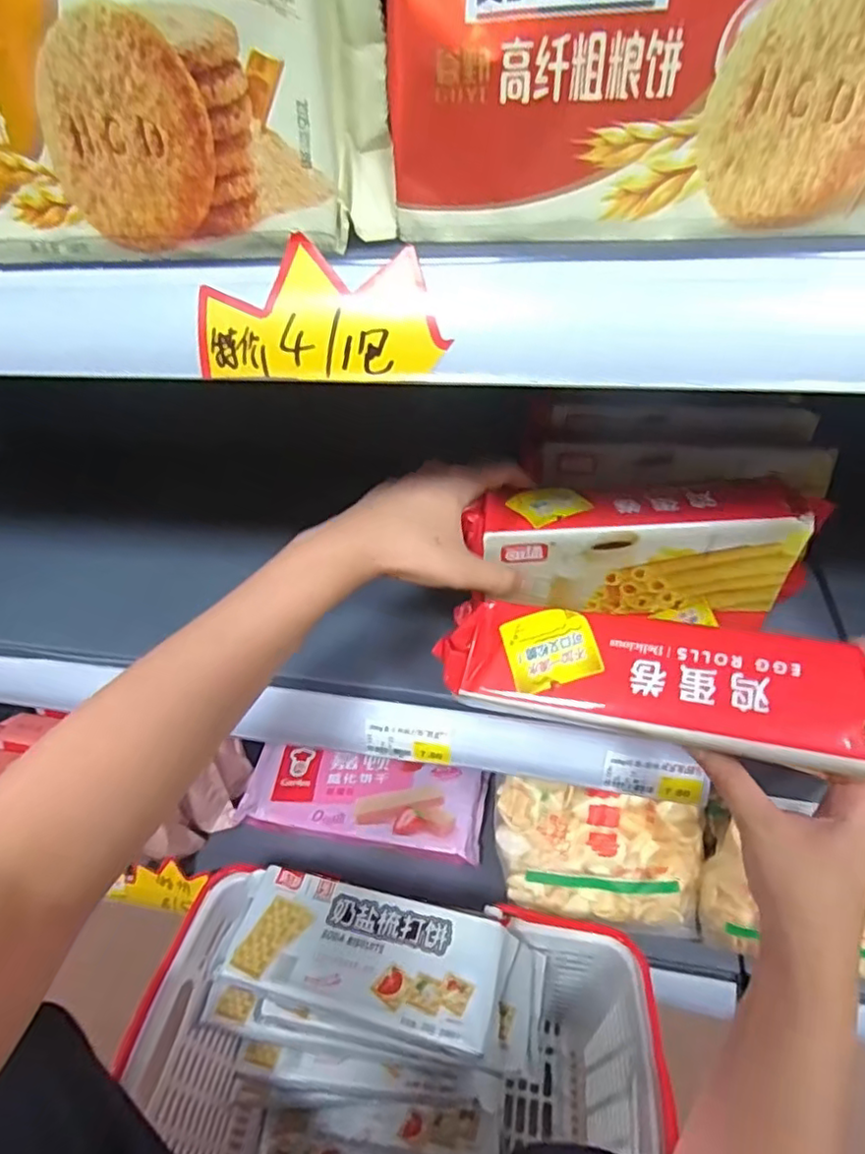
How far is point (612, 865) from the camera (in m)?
0.619
